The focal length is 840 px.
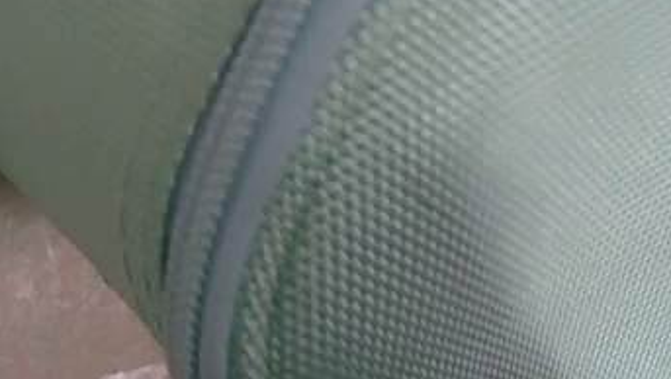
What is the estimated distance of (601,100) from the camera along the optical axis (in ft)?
0.345

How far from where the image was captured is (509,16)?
94 millimetres

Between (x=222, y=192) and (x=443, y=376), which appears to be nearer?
(x=222, y=192)

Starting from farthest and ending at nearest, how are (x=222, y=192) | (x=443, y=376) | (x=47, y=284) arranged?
(x=47, y=284) > (x=443, y=376) > (x=222, y=192)

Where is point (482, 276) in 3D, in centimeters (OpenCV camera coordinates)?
(1.9, 1.1, 10.6)

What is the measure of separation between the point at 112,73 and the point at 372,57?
3.5 cm

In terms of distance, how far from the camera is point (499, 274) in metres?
0.107

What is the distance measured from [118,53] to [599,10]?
0.057 m

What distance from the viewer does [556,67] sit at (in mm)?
100

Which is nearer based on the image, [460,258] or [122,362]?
[460,258]

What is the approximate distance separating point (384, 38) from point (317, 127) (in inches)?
0.44

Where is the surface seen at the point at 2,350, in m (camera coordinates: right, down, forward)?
(-0.064, 0.032, 0.176)

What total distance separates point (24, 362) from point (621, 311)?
120mm

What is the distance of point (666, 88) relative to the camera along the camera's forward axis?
0.111 metres

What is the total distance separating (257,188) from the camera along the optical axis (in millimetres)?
88

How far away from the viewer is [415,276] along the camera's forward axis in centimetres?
10.1

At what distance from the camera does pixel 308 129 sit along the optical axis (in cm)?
8.7

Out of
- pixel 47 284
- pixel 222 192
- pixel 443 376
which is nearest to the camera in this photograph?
pixel 222 192

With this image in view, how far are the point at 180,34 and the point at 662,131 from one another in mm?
64

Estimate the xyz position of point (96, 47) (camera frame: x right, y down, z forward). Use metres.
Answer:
(-0.028, -0.016, 0.110)

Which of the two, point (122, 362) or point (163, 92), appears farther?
point (122, 362)

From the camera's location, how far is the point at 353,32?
0.086 metres

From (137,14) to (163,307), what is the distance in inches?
1.32
